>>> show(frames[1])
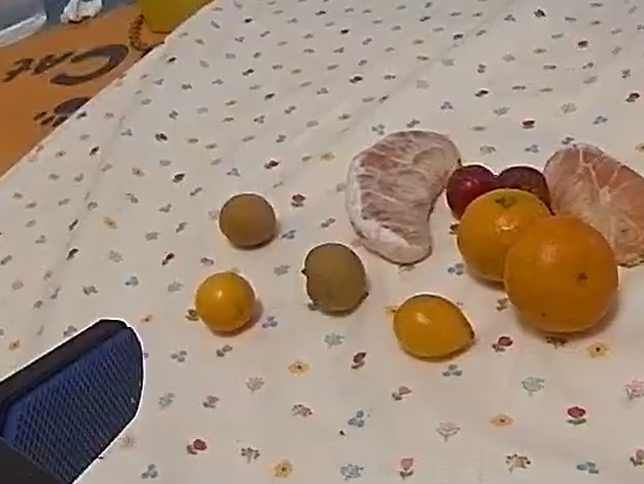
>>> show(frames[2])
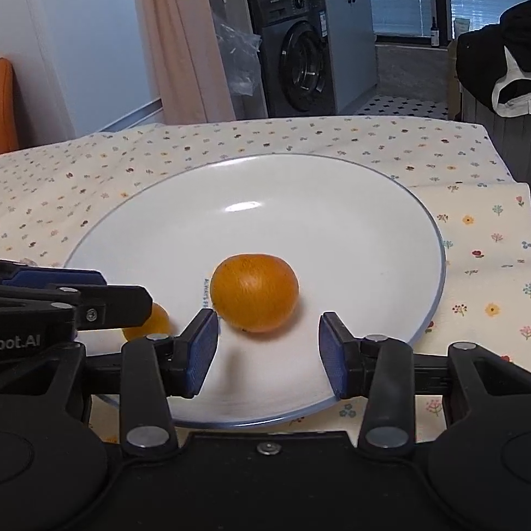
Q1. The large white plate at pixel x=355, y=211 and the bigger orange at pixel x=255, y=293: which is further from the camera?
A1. It's the large white plate.

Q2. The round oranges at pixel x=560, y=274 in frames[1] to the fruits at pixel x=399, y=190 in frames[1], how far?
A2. Around 115 mm, point to point.

